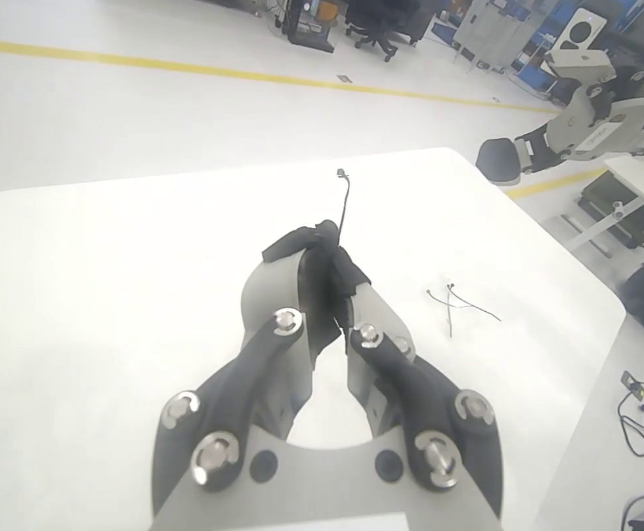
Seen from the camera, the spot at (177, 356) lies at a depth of 30.2 cm.
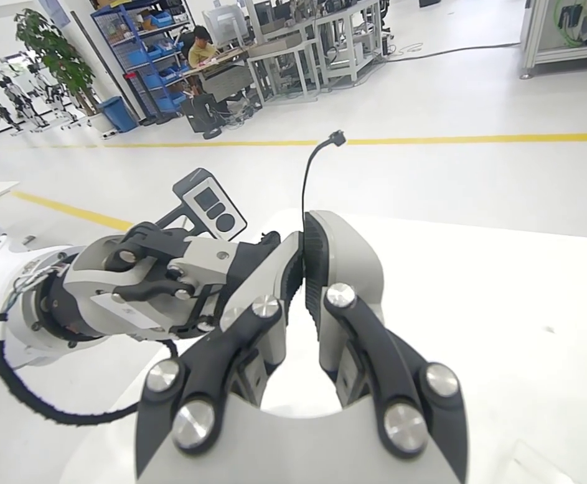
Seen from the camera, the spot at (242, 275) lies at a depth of 14.9 cm.
